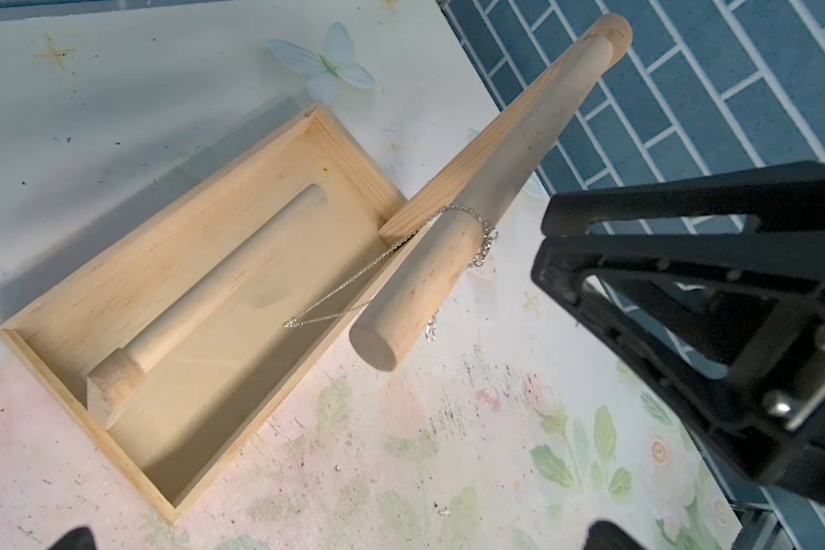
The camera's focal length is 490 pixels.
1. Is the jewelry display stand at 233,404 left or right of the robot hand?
left
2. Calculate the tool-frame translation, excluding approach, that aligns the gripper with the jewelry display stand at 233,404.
left 3.1 inches, down 6.6 inches
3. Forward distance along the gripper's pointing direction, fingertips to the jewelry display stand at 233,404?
8.3 inches
